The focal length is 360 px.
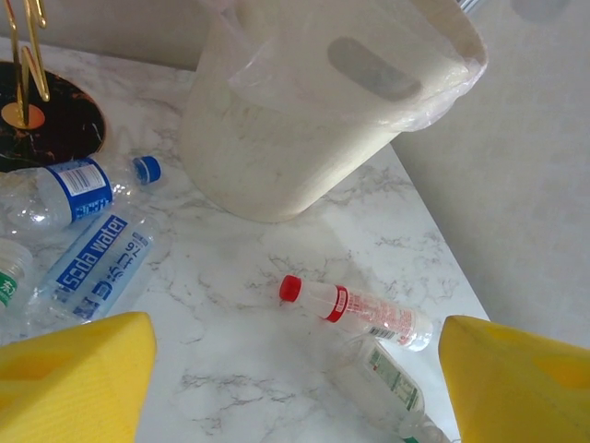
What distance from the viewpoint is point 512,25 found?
2.122ft

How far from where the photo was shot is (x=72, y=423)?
63mm

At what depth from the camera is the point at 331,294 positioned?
17.19 inches

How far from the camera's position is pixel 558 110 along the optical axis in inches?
23.80

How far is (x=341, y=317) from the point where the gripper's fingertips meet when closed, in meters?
0.360

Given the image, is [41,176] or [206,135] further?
[206,135]

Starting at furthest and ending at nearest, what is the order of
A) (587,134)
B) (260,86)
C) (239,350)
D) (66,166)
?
(587,134)
(239,350)
(66,166)
(260,86)

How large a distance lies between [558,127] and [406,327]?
1.479 ft

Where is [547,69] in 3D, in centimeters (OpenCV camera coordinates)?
(43.4, -25.7, 61.2)

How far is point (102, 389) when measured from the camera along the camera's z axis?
7.2 cm

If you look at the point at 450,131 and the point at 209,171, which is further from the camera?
the point at 450,131

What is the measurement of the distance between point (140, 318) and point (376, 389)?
363 millimetres

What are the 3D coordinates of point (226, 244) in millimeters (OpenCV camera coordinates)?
(-83, 30, 443)

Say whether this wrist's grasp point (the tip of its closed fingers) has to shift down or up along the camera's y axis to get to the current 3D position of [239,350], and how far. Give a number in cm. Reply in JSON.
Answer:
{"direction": "down", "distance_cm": 10.9}

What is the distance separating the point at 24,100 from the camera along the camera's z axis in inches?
13.36

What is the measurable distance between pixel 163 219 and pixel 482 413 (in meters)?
0.392

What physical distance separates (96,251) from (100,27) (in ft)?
1.130

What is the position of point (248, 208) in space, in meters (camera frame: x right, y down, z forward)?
(-0.057, -0.015, 0.455)

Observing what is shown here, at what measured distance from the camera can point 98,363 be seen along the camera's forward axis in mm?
70

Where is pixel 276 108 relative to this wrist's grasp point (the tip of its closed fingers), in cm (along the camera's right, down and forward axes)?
(-1.6, -12.4, 21.1)

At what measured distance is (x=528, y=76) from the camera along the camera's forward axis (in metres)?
0.633

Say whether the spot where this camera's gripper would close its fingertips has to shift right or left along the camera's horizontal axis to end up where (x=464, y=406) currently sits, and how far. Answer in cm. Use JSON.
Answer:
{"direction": "right", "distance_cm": 3.9}

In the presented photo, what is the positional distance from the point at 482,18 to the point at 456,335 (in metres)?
0.794

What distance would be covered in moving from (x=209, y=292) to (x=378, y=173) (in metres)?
0.436

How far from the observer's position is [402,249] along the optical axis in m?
0.625

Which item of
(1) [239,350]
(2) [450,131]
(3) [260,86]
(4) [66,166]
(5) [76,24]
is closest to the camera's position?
(3) [260,86]

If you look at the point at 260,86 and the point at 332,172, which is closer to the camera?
the point at 260,86
